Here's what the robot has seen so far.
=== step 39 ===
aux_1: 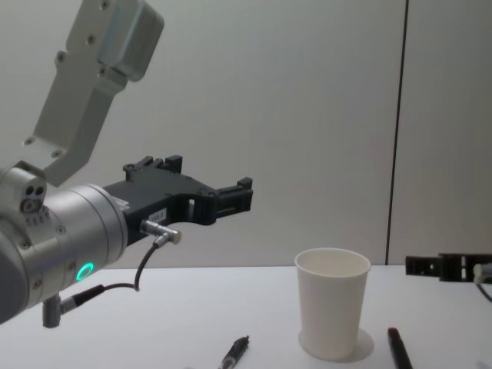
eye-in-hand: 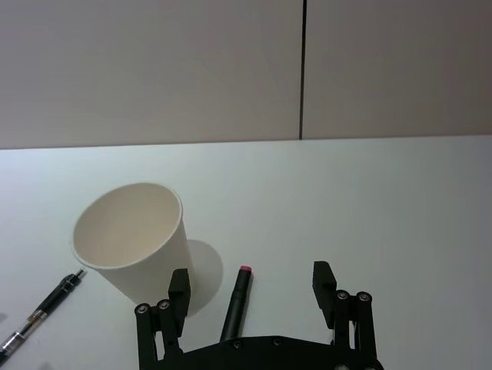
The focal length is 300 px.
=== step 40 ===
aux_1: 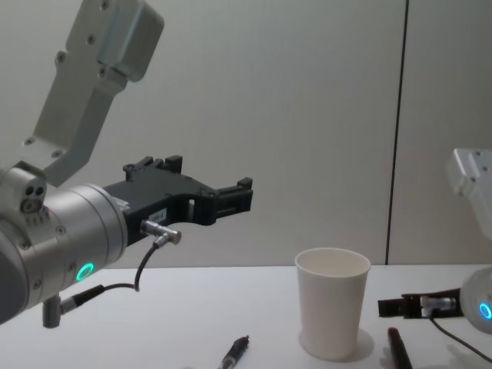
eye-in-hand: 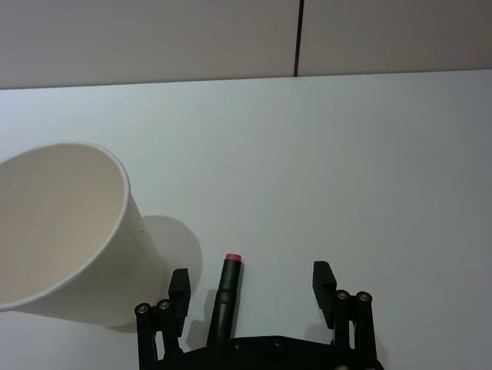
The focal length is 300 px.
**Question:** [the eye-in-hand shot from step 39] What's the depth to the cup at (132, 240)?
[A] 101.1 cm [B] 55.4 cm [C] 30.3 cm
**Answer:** [C]

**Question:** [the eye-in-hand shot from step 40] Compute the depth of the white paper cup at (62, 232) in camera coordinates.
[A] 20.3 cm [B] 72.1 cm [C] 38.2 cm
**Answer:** [A]

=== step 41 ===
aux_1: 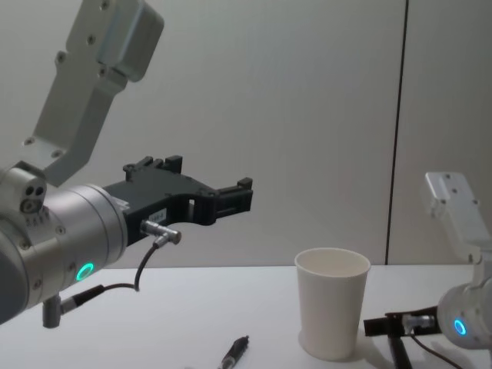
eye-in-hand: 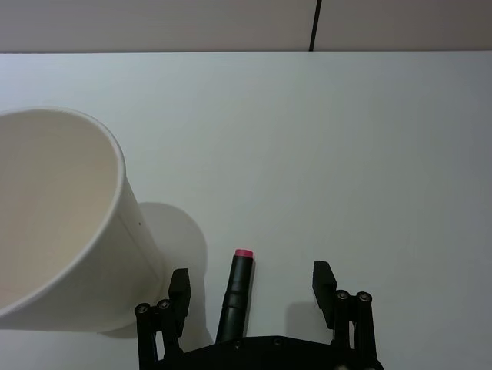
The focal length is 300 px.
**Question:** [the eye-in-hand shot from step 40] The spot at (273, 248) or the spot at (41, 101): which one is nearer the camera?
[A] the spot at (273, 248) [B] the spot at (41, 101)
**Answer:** [A]

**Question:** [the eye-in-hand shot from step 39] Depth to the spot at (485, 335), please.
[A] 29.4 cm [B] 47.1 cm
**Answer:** [A]

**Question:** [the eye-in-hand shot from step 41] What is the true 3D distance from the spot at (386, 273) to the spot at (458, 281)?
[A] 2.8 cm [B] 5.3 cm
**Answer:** [B]

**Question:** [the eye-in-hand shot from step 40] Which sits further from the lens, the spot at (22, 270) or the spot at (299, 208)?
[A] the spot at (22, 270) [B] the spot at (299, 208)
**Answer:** [B]

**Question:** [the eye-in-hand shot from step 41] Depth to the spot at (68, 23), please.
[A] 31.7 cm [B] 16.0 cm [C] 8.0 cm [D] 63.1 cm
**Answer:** [A]

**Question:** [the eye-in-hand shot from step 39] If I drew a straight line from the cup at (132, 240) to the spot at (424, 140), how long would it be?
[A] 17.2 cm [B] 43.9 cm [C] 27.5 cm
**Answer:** [B]

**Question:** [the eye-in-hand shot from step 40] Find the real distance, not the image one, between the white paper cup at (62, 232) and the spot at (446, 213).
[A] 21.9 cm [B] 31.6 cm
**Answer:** [B]

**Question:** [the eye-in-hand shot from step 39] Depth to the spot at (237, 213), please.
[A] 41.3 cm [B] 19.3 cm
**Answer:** [A]

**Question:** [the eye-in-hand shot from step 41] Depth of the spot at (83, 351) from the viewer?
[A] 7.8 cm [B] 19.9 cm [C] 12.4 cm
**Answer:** [B]

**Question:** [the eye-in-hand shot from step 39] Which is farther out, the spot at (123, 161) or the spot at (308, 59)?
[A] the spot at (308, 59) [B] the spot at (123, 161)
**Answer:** [B]

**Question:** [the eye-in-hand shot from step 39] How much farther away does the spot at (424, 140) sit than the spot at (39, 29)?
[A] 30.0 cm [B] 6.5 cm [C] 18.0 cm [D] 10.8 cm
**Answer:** [B]

